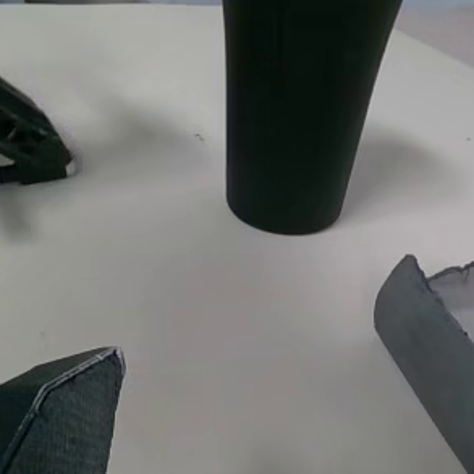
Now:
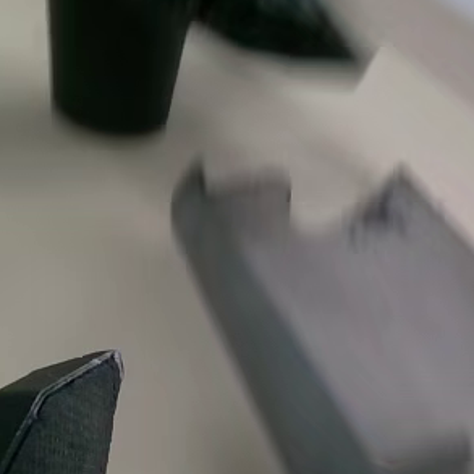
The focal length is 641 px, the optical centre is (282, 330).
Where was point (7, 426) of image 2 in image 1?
on the gripper
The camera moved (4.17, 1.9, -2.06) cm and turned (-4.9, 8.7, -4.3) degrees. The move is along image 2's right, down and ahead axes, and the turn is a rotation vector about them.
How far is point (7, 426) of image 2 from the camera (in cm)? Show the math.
In image 1: it moves with the camera, so can't triangulate
Estimated depth ~ 7.0 cm
